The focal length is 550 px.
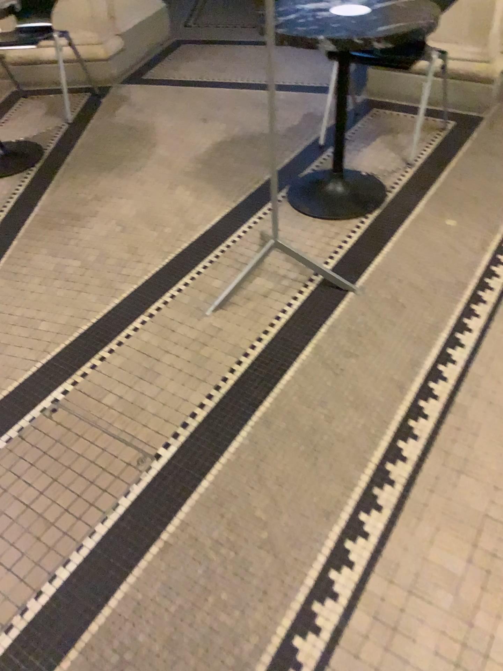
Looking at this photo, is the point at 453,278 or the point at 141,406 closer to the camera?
the point at 141,406

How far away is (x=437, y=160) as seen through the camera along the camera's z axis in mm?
2674

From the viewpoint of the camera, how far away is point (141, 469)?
1.46 metres

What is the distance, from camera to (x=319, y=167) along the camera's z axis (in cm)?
266

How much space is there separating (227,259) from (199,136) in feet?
3.95

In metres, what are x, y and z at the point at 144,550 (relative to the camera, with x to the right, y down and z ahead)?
(-0.25, 0.52, 1.29)

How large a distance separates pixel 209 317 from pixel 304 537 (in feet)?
2.78

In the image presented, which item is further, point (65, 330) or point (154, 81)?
point (154, 81)

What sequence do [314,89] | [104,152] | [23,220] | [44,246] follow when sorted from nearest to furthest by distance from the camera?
1. [44,246]
2. [23,220]
3. [104,152]
4. [314,89]

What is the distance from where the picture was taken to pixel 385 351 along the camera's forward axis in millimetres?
1731

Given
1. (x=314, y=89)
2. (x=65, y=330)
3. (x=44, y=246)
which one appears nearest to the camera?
(x=65, y=330)

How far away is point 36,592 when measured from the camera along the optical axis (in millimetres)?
1233

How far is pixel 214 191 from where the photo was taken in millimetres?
2561

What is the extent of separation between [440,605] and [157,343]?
1.10 m

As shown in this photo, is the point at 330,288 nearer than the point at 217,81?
Yes

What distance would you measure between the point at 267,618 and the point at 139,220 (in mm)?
1719

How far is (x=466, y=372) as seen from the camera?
165 centimetres

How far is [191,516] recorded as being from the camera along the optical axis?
1349 mm

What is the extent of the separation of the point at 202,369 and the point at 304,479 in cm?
50

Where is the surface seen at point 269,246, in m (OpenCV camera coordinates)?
(0.08, -0.32, 2.15)

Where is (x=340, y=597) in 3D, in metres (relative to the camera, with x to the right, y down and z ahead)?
(0.19, 0.58, 1.18)

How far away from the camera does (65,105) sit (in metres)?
3.55

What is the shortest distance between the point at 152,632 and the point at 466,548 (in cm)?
71
